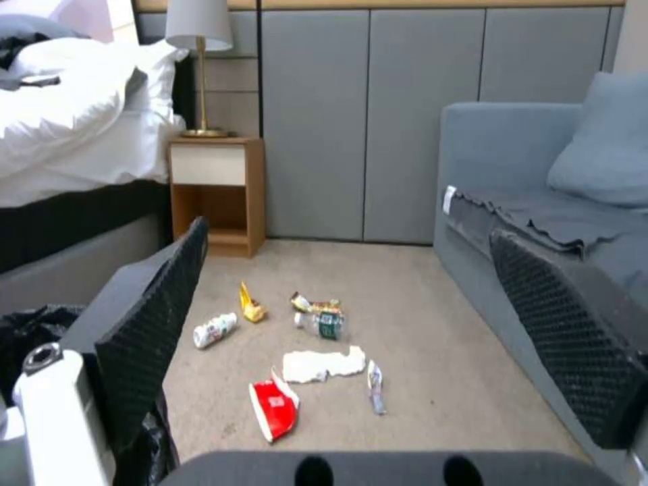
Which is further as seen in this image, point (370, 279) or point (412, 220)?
point (412, 220)

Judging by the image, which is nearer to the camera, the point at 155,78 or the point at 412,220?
the point at 155,78

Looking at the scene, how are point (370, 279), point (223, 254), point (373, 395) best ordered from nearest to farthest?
point (373, 395) → point (370, 279) → point (223, 254)

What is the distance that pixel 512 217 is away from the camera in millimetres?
908

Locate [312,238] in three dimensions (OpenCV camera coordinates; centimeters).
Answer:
(-7.0, -2.5, 189.7)

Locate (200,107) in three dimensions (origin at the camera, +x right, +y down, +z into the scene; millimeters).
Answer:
(-671, -552, 1769)

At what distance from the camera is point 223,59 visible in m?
1.70

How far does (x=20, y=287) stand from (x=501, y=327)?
4.473ft

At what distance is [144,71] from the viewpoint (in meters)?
1.52

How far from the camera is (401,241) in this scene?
186.5 centimetres

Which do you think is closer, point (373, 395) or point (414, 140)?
point (373, 395)

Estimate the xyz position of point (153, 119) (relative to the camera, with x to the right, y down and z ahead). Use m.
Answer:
(-0.750, -0.409, 1.435)

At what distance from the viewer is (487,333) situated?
1.05m

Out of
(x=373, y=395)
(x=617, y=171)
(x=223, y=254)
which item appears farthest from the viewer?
(x=223, y=254)

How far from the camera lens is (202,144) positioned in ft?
4.92

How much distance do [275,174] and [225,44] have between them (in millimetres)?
536

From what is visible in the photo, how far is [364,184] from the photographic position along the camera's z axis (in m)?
1.81

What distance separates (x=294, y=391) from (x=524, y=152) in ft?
4.27

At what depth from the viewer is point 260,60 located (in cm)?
169.5

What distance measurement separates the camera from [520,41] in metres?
1.61

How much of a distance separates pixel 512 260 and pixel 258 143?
1.65m

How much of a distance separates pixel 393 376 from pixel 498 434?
0.841 feet

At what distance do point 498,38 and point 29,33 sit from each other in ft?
6.61
